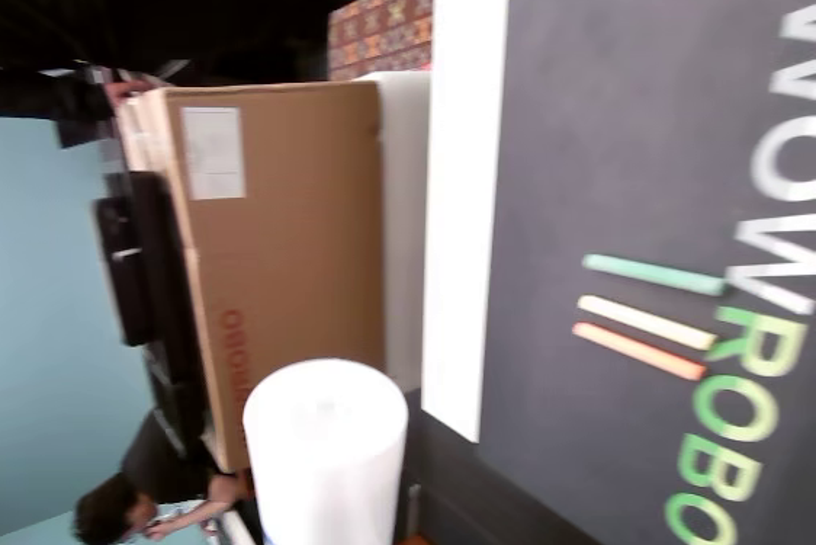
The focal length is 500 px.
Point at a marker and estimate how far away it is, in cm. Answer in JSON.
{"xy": [659, 359], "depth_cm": 30.9}
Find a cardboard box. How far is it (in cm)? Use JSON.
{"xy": [269, 167], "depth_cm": 49.1}
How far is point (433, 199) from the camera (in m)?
0.466
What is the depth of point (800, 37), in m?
0.221
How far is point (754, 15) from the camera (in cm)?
23.4
